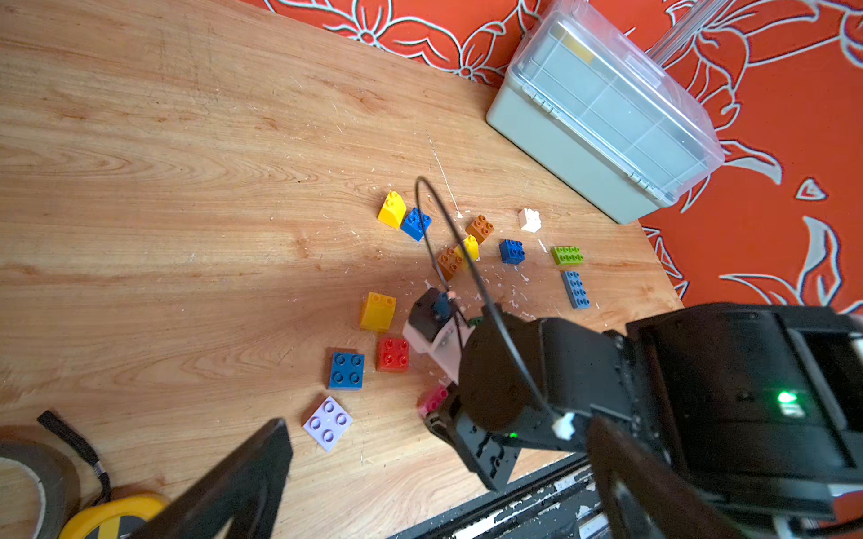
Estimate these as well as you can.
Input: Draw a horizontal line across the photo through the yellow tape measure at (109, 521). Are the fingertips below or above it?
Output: above
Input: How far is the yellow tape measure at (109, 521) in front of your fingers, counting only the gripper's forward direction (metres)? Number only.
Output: 0.043
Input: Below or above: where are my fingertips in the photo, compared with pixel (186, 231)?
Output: below
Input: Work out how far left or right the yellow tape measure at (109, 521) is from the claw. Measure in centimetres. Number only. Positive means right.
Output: -21.7
